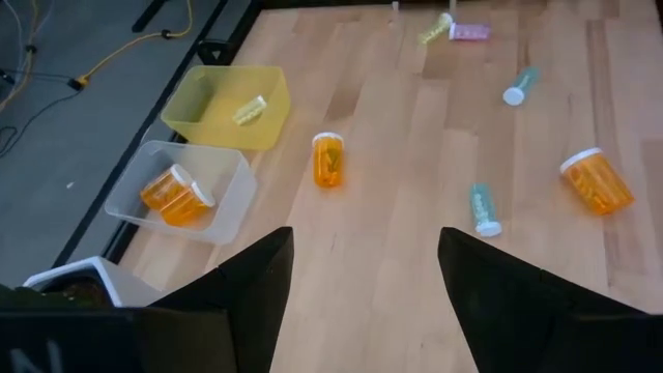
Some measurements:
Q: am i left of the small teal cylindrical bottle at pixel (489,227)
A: yes
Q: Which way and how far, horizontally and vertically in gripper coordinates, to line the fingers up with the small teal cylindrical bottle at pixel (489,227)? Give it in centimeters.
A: 16.6 cm to the right, 11.5 cm down
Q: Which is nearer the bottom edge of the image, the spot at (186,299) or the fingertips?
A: the spot at (186,299)
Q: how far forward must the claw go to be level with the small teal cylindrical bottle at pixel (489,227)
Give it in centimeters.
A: around 24.9 cm
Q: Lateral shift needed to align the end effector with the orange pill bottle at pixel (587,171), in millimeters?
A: 275 mm to the right
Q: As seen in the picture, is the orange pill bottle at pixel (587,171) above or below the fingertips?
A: above
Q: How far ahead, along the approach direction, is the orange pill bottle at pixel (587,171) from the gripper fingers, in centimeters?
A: around 26.5 cm
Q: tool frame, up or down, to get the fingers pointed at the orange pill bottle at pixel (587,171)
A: down
